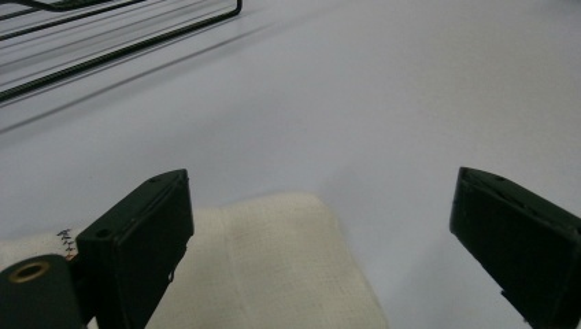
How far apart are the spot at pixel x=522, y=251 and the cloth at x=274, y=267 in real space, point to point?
Around 0.089 m, point to point.
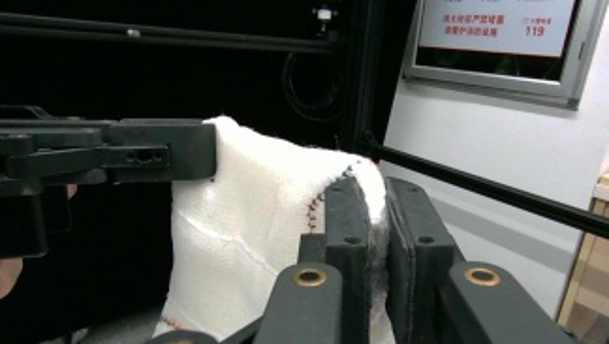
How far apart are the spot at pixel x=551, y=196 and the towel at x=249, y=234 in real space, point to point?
Around 1.287 m, point to point.
